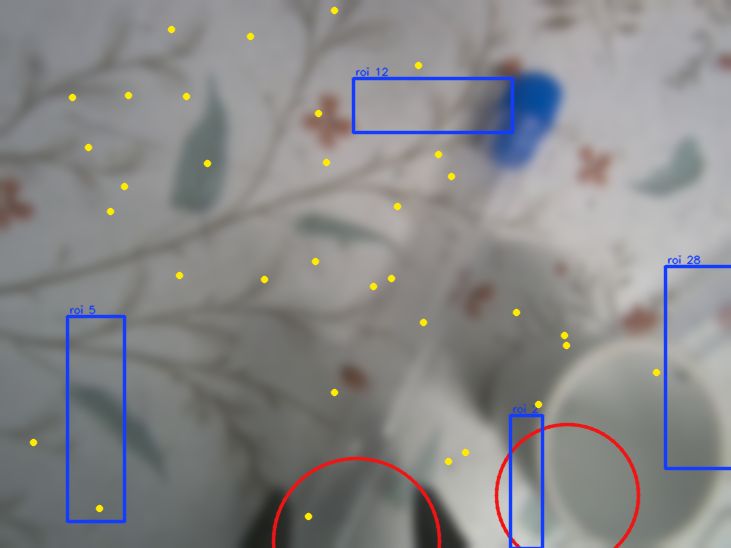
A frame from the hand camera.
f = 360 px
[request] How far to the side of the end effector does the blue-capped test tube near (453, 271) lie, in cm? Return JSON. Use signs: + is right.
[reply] {"right_cm": 3.2}
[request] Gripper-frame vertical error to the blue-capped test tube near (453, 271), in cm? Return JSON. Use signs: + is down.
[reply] {"down_cm": -4.7}
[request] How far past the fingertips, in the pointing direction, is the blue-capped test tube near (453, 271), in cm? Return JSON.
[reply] {"estimate_cm": 3.9}
